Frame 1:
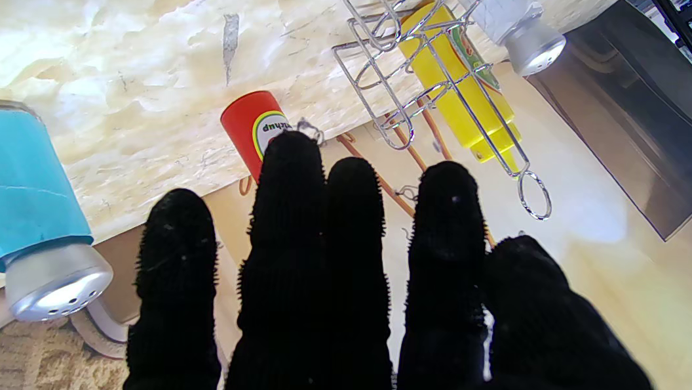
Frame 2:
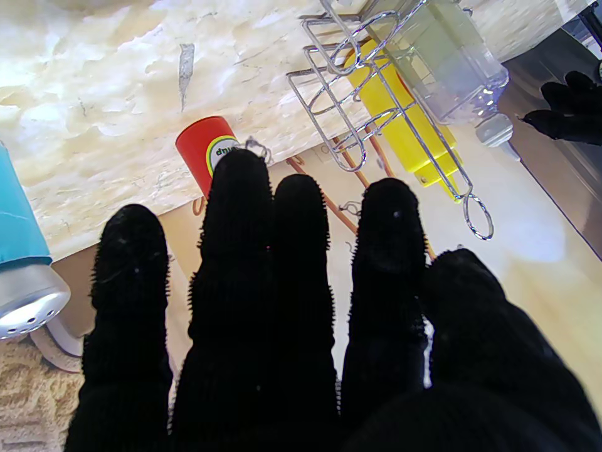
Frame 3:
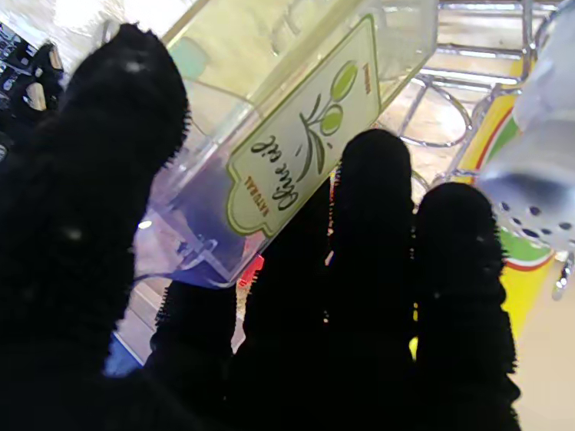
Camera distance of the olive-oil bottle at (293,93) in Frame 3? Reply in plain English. I'd say 105 millimetres.
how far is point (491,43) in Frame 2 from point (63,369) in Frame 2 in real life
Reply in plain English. The distance is about 711 millimetres.
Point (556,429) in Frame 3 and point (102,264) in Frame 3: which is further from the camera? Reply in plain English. Point (556,429) in Frame 3 is deeper.
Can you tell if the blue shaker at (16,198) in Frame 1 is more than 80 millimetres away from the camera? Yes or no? Yes
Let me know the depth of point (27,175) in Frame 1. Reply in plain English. I'd say 155 millimetres.
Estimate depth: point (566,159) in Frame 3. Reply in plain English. Somewhere near 110 millimetres.
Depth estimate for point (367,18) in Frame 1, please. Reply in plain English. I'd estimate 262 millimetres.
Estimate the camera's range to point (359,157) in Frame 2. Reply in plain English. Roughly 565 millimetres.
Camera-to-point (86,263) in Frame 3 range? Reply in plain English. Maybe 62 millimetres.
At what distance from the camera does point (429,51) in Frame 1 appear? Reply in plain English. Close to 295 millimetres.
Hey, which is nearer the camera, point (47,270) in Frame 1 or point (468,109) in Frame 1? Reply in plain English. Point (47,270) in Frame 1 sits closer.
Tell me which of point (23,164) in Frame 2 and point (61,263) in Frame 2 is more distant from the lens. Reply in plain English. Point (61,263) in Frame 2 lies farther out.
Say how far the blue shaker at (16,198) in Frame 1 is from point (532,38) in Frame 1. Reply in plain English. My estimate is 317 millimetres.
